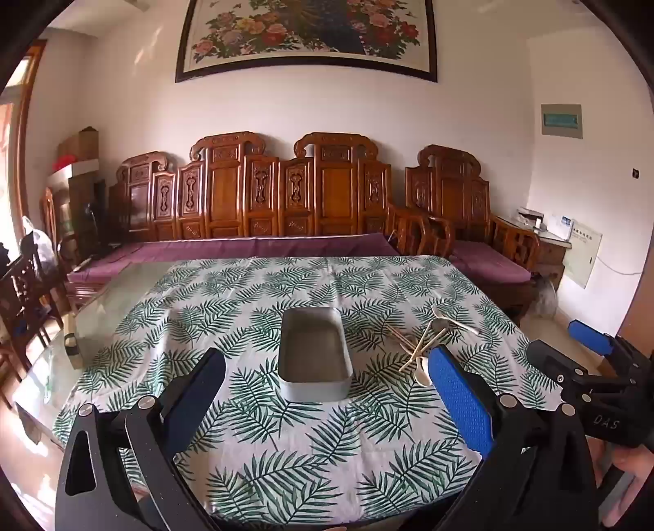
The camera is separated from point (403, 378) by 0.433 metres.
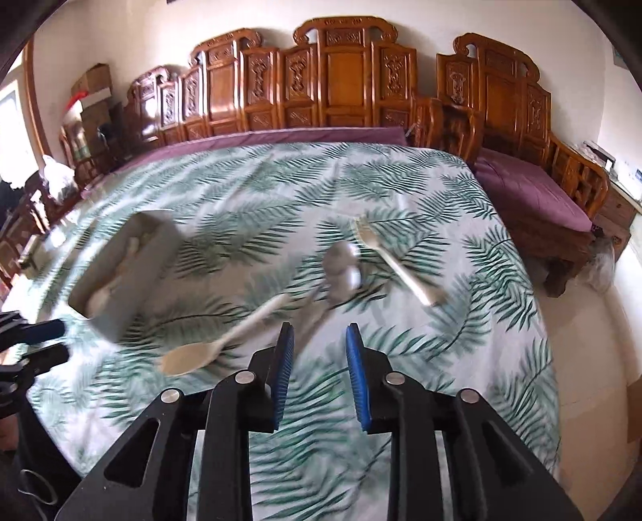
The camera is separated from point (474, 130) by 0.516 metres.
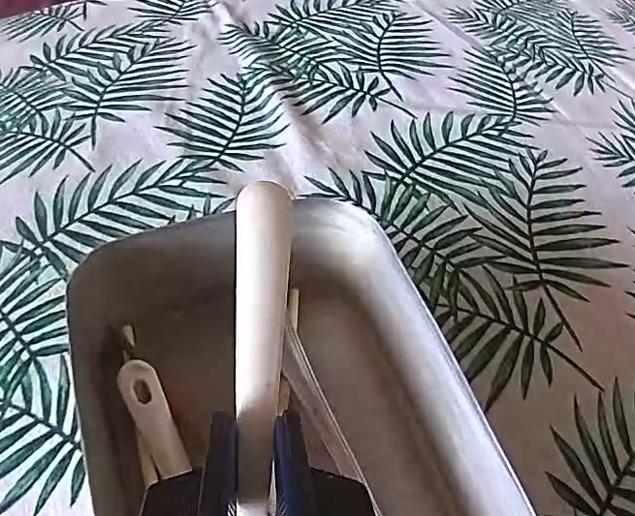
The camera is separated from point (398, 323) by 0.228 metres.
